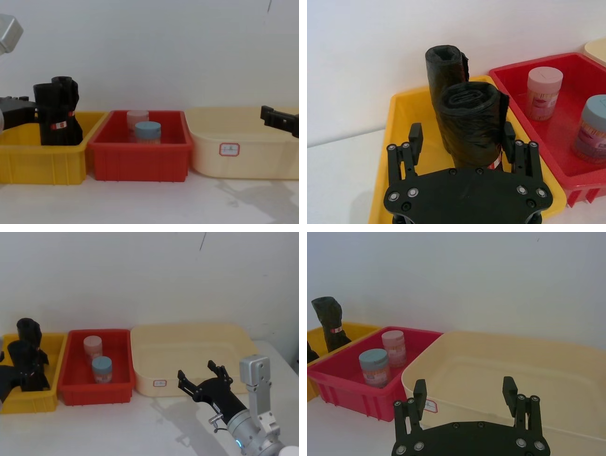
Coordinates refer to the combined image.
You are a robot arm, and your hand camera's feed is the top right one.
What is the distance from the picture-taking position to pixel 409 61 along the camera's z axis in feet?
1.046

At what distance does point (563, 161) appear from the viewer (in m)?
0.272

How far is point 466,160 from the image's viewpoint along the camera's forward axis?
0.160 m

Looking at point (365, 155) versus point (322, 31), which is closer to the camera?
point (322, 31)

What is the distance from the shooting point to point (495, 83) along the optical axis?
33.6cm

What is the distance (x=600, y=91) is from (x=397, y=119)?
0.358 metres

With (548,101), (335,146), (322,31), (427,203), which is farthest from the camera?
(335,146)

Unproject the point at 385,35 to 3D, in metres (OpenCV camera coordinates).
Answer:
(-0.108, -0.117, 0.282)

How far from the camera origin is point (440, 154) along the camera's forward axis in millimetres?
317

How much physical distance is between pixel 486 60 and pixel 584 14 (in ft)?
0.663

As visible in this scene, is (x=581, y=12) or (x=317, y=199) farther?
(x=581, y=12)

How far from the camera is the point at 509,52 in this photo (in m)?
0.351

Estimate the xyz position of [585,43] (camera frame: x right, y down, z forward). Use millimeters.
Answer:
(271, -143, 387)

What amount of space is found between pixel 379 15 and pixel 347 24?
0.047 m

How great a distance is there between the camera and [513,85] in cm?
38.6

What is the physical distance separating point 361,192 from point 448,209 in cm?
25.2

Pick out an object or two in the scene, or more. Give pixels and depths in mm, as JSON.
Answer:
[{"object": "garbage bag", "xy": [470, 123], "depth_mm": 135}]

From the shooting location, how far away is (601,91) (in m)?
0.323
